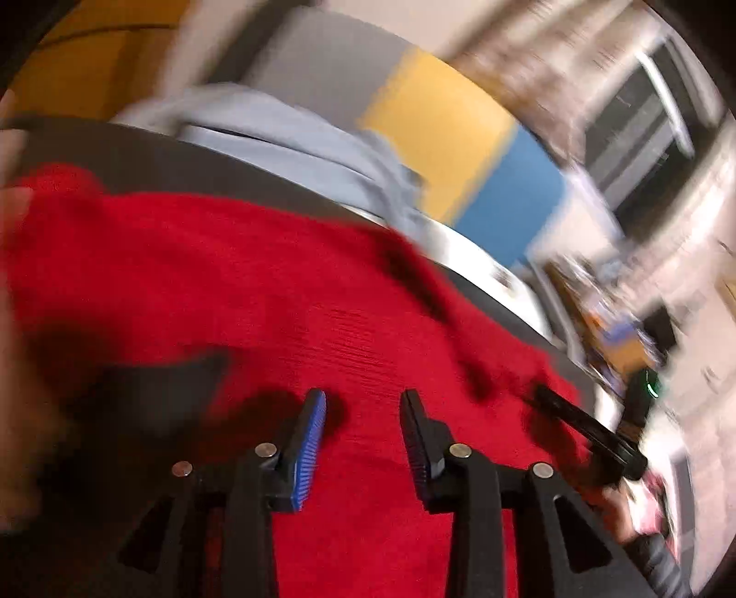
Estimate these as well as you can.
How much distance separates the camera from pixel (326,80)? -> approximately 564 mm
What distance is there between pixel (326,80) and pixel (362,205)? -> approximately 430 mm
Looking at this photo, what's the depth of pixel (431,213)? -> approximately 818 mm
From this vantage point, how far off is pixel (187,210)? -> approximately 179 mm
Is pixel (362,205) farther from the camera than pixel (292,221), or is it the other way around? -> pixel (362,205)
what is distance of pixel (305,289) to the camera -> approximately 197 mm
What's the z-distance of pixel (306,526) from the camera? -> approximately 110 mm
